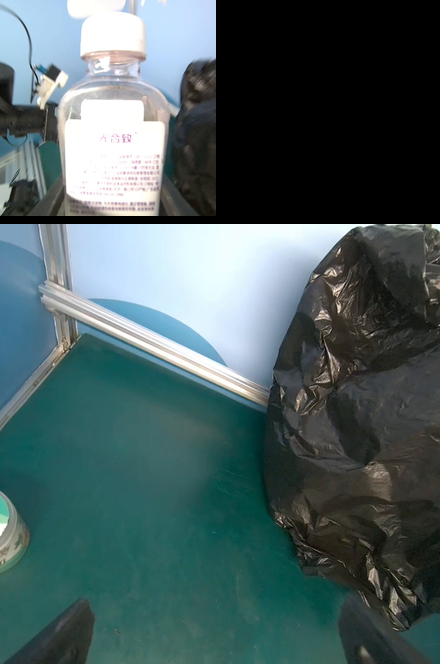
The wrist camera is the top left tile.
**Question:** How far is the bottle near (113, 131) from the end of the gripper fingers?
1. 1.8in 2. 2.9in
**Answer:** 1. 1.8in

